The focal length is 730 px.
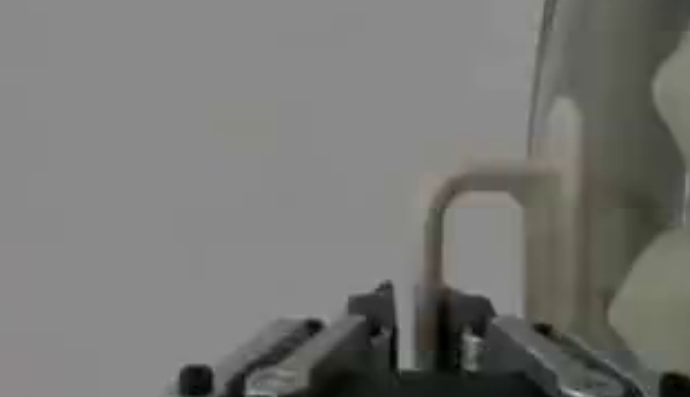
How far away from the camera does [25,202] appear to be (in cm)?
52.8

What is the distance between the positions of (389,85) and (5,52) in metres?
0.278

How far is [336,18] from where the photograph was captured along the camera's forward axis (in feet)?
1.715

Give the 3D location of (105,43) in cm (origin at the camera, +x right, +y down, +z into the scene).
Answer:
(-17.3, -11.3, 52.8)

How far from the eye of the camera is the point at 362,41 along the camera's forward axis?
0.522 m

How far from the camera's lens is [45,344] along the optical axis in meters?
0.529

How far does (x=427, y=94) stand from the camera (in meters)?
0.520

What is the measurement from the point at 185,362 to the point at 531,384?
417 mm

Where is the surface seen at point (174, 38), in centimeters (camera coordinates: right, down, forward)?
(-12.3, -11.6, 52.7)

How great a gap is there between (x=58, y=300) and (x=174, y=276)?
0.267 ft

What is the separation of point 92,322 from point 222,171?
13.7 centimetres

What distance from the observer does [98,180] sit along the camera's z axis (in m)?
0.528

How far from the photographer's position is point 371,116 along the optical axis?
1.711ft

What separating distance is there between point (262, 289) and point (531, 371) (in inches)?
15.38

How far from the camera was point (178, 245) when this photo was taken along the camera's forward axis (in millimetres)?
527

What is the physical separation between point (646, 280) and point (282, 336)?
0.161 metres

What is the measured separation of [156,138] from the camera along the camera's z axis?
0.527 metres

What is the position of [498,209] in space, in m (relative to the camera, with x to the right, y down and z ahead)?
(0.109, 0.007, 0.520)
